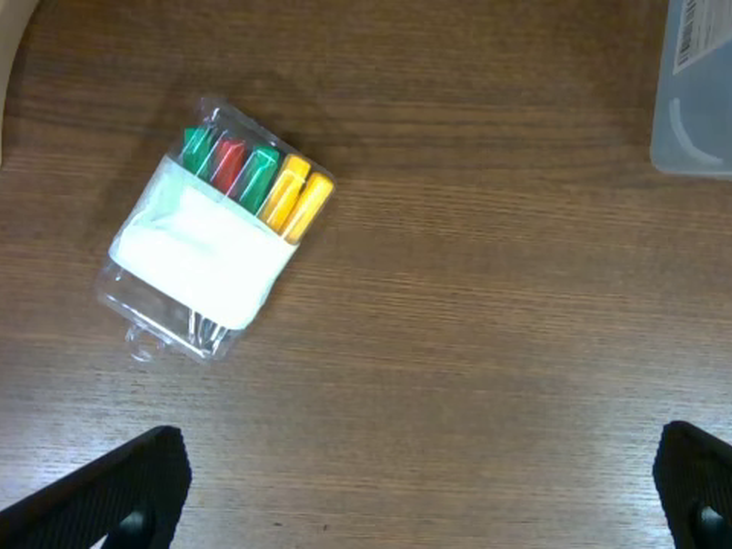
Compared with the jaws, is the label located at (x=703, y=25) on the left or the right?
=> Right.
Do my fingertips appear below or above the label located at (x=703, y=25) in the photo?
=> Below.
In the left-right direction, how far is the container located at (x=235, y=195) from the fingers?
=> Left 0.085m.
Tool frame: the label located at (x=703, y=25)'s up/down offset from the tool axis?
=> Up 0.076m.
